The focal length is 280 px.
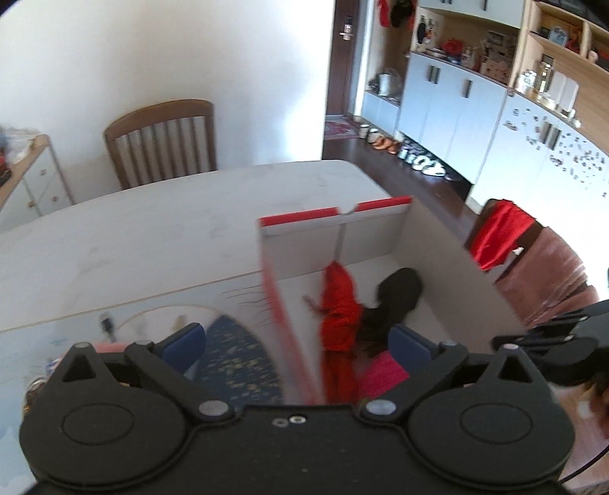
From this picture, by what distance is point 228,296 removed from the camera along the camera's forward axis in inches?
13.87

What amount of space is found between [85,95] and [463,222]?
7.377ft

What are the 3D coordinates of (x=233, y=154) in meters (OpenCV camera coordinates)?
(-0.304, -0.480, 1.225)

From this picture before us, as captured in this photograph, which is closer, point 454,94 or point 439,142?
point 454,94

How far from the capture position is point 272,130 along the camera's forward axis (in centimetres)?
121.7

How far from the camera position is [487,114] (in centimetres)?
141.4

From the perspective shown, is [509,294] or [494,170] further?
[494,170]

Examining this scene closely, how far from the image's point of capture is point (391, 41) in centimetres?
216.9

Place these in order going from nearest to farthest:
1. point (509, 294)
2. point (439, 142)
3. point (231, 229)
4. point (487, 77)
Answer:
point (231, 229), point (509, 294), point (487, 77), point (439, 142)

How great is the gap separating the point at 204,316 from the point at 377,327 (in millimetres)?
202

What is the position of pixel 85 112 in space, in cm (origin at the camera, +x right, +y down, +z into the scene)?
(-86.3, -59.1, 78.3)

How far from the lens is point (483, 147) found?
1552 millimetres

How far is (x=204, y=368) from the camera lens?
284 mm

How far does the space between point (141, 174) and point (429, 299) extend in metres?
1.14

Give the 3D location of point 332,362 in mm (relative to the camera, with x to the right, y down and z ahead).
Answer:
(34, 104, 272)

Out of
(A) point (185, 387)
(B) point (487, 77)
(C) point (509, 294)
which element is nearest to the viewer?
(A) point (185, 387)

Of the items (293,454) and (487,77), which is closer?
(293,454)

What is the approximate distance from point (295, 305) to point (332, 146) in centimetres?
228.1

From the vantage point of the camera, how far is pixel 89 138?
86.5 cm

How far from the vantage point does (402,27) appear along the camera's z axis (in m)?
1.97

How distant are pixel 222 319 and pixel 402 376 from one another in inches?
8.42

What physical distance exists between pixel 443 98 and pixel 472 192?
76.8 centimetres

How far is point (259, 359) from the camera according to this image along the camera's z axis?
296mm
